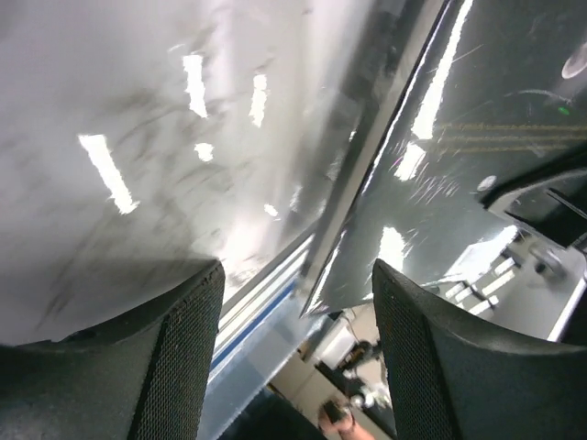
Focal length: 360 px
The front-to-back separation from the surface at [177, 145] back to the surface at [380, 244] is 8.7 centimeters.
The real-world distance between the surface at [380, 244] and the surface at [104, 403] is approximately 13.3 centimeters.
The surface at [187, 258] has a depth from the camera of 12.5 centimeters.
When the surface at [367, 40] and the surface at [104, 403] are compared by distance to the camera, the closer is the surface at [104, 403].
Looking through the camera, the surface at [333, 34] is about 10.7 centimeters away.
